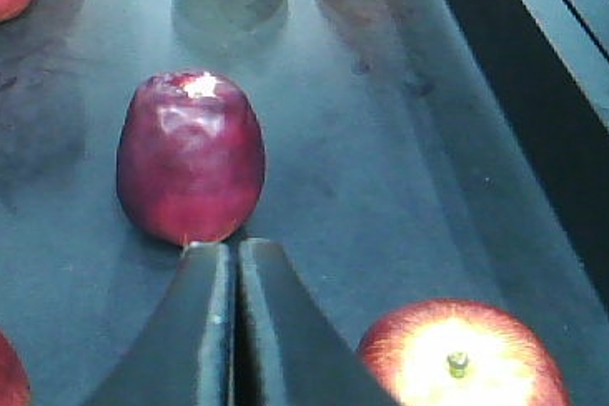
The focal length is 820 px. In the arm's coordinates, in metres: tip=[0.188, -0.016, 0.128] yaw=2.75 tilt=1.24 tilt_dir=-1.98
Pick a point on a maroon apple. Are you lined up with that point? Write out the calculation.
Maroon apple: at (190, 155)
Spot straight below the gripper: below the picture
Error right in the picture ≈ -0.003 m
Error up in the picture ≈ 0.199 m
Picture right, in the arm's axes = (cos(yaw), sin(yaw)) = (cos(2.75), sin(2.75)) = (-0.924, 0.382)
Picture up, in the arm's axes = (-sin(yaw), cos(yaw)) = (-0.382, -0.924)
Move = error right * picture right + error up * picture up = -0.003 * (-0.924, 0.382) + 0.199 * (-0.382, -0.924) = (-0.073, -0.185) m
Target = tip + move = (0.188, -0.016) + (-0.073, -0.185) = (0.115, -0.201) m
Length of the move = sqrt((-0.073)^2 + (-0.185)^2) = 0.199 m
Lined up (within 0.02 m)? 0.199 >= 0.02, so no
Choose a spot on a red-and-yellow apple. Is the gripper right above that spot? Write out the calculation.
Red-and-yellow apple: at (468, 393)
Spot straight below the gripper: below the picture
Error right in the picture ≈ 0.092 m
Error up in the picture ≈ 0.074 m
Picture right, in the arm's axes = (cos(yaw), sin(yaw)) = (cos(2.75), sin(2.75)) = (-0.924, 0.382)
Picture up, in the arm's axes = (-sin(yaw), cos(yaw)) = (-0.382, -0.924)
Move = error right * picture right + error up * picture up = 0.092 * (-0.924, 0.382) + 0.074 * (-0.382, -0.924) = (-0.113, -0.033) m
Target = tip + move = (0.188, -0.016) + (-0.113, -0.033) = (0.075, -0.049) m
Length of the move = sqrt((-0.113)^2 + (-0.033)^2) = 0.118 m
Lined up (within 0.02 m)? 0.118 >= 0.02, so no
